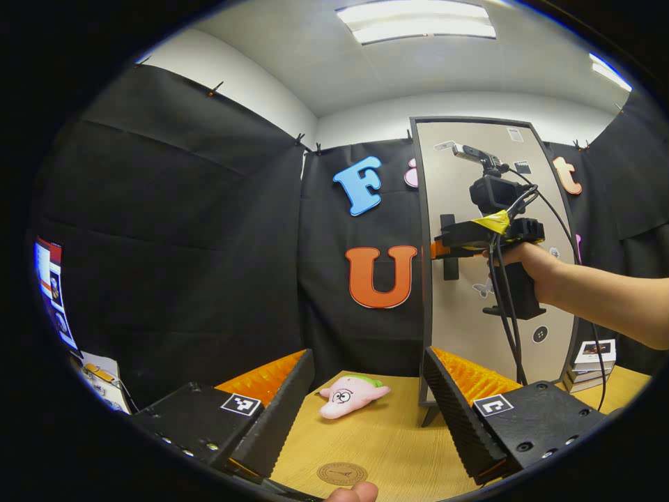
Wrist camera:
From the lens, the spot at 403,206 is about 0.971 m away.
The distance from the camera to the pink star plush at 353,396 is 0.499 m.
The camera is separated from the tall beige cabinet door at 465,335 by 0.365 m.
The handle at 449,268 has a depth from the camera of 0.409 m.
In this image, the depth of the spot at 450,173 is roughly 0.453 m.
